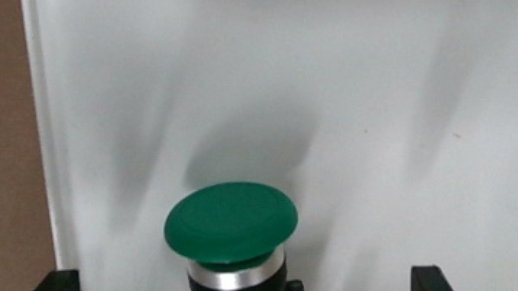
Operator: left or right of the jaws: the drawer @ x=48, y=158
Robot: left
